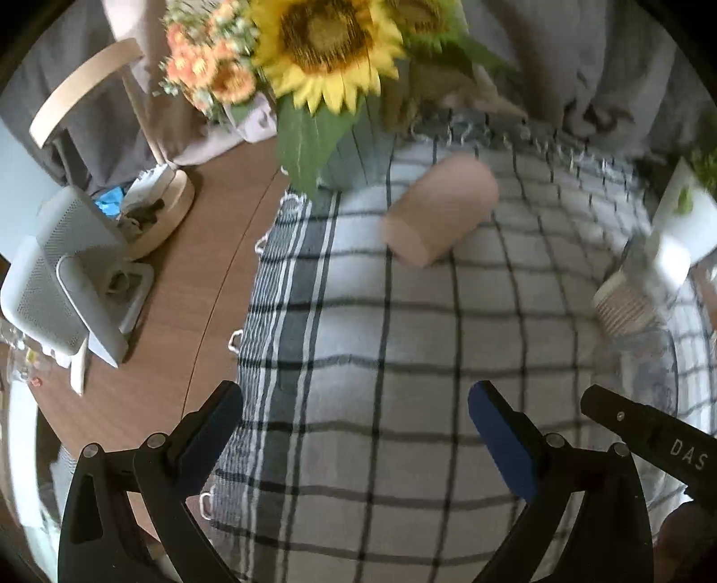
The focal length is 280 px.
Q: Determine whether the tan cup at (x=441, y=211) is positioned farther from the camera than the sunflower vase at (x=349, y=153).
A. No B. Yes
A: A
Q: Which object, the checked cloth at (x=403, y=341) or the point at (x=318, y=261), has more distance to the camera?
A. the point at (x=318, y=261) B. the checked cloth at (x=403, y=341)
A: A
Q: What's the camera depth reading for the point at (x=459, y=123)?
A. 7.2cm B. 30.2cm C. 14.7cm D. 3.5cm
A: B
Q: At what distance from the camera does the point at (x=576, y=342) appear?
A. 18.5cm B. 37.7cm
A: A
Q: What depth would a depth sensor at the camera report for the point at (x=373, y=422)?
A. 34.5cm B. 18.4cm
A: B
